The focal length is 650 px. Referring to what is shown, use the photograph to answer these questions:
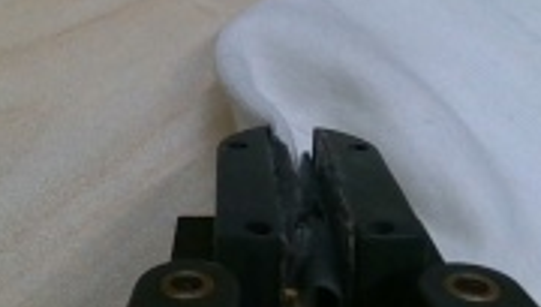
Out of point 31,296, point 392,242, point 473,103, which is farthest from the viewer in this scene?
point 473,103

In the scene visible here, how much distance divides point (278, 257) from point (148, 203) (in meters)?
0.05

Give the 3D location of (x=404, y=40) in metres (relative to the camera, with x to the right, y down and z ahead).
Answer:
(0.025, -0.021, 0.126)

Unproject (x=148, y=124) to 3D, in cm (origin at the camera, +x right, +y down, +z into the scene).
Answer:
(-2.3, -0.5, 12.0)

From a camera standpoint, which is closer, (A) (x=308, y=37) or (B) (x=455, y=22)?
(A) (x=308, y=37)

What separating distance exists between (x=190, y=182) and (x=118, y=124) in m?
0.02

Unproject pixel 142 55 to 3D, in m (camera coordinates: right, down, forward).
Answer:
(-0.025, -0.019, 0.127)

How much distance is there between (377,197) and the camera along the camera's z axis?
82mm

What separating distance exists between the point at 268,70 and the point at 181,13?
3.4 cm

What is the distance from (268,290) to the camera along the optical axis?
7.1cm

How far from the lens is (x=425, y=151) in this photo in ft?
0.35

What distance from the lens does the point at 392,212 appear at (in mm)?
78

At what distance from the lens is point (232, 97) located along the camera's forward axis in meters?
0.11

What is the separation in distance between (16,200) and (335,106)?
2.21 inches

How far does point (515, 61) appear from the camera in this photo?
0.13 metres

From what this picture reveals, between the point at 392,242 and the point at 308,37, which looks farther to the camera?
the point at 308,37

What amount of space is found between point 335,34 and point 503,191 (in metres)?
0.04

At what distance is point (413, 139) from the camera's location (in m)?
0.11

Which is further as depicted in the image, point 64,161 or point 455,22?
point 455,22

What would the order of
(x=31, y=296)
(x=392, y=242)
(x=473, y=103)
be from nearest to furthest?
1. (x=392, y=242)
2. (x=31, y=296)
3. (x=473, y=103)

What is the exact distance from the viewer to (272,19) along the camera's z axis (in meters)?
0.12

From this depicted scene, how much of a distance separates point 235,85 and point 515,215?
0.05m

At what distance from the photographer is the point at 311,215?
0.290ft
